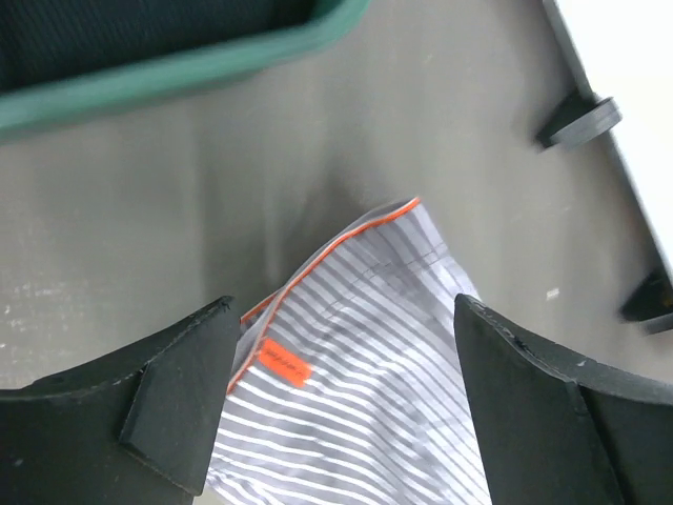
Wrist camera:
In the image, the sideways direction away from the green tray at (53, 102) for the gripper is right.
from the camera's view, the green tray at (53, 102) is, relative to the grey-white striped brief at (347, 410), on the left.
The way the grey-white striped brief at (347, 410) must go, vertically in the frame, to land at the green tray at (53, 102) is up.
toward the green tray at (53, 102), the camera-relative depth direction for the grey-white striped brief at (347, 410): closer
